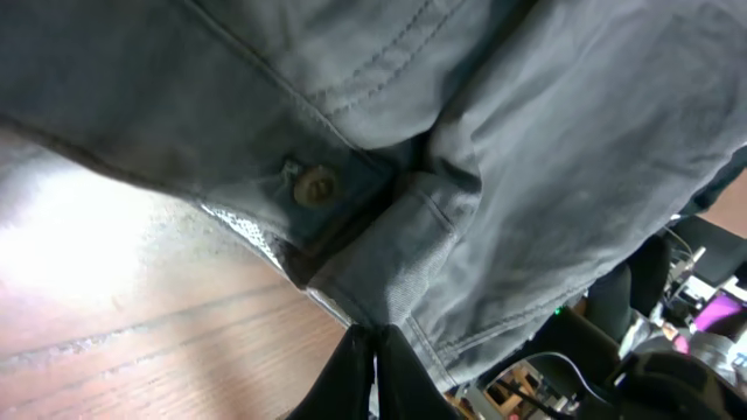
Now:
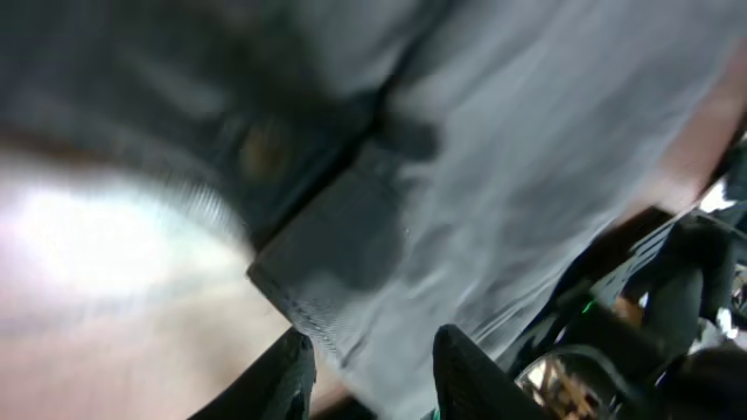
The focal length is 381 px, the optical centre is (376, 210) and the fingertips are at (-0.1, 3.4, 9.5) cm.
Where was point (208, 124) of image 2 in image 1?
[272, 166]
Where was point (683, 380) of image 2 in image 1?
[638, 380]
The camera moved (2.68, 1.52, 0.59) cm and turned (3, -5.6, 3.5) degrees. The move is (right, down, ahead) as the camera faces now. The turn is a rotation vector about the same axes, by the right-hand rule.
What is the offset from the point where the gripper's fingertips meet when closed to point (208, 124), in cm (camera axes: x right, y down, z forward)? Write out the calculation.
Match in image 1: (272, 166)
Lens distortion: small
With the camera's turn undone = (272, 166) rotated by (-3, 5.6, -3.5) degrees = (310, 192)
Parallax in x = 310 − 208 = 102 px
Pixels from centre = 310 − 376 = -66 px
Depth = (focal length × move right − pixels from centre × move ahead) / parallax = (381 × 2.68 − (-66) × 0.59) / 102 = (1021.08 − (-38.94)) / 102 = 1060.02 / 102 = 10.4 cm
Right of the camera = (x − centre x) × depth / focal length = (208 − 376) × 10.4 / 381 = -4.6 cm
Down from the camera = (y − centre y) × depth / focal length = (124 − 210) × 10.4 / 381 = -2.3 cm
From the fingertips = (right, down, depth) − fingertips = (-4.6, -2.3, 10.4) − (-0.1, 3.4, 9.5) = (-4.5, -5.7, 0.9) cm
Would closing now pinch that exact spot? no
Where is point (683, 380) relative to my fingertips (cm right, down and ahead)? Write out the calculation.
Match in image 1: (638, 380)
Lens distortion: small
With the camera's turn undone = (638, 380) rotated by (-3, 5.6, -3.5) degrees = (717, 400)
Parallax in x = 717 − 683 = 34 px
Pixels from centre = 717 − 376 = 341 px
Depth = (focal length × move right − pixels from centre × move ahead) / parallax = (381 × 2.68 − 341 × 0.59) / 34 = (1021.08 − 201.19) / 34 = 819.89 / 34 = 24.1 cm
Right of the camera ≈ 19.7 cm
Down from the camera ≈ 10.9 cm
From the fingertips = (right, down, depth) − fingertips = (19.7, 10.9, 24.1) − (-0.1, 3.4, 9.5) = (19.8, 7.5, 14.6) cm
Would closing now pinch that exact spot? no
